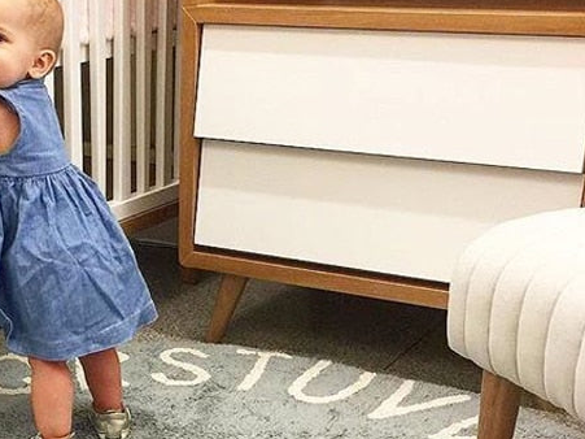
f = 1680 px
### For the crib slat seen at <119, 46> and the toddler girl, whose distance to the camera is larger?
the crib slat

### What's the spatial distance between the toddler girl seen at <22, 225> and the crib slat seen at <119, 46>?
0.67 m

### What would a ruler say the white drawer front seen at <361, 205> is, lengthwise?
0.64 m

### The white drawer front seen at <361, 205> is how far from the camera?
2.84 m

